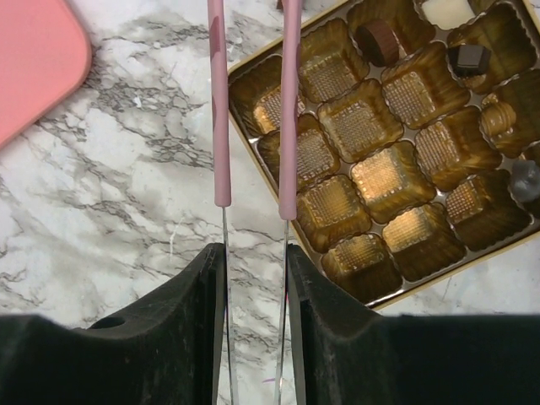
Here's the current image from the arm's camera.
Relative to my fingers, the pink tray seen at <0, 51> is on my left.
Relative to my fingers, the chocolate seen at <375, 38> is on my right.
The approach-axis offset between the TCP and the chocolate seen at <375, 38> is 13.8 cm.
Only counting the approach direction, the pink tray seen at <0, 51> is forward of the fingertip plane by 21.2 cm.
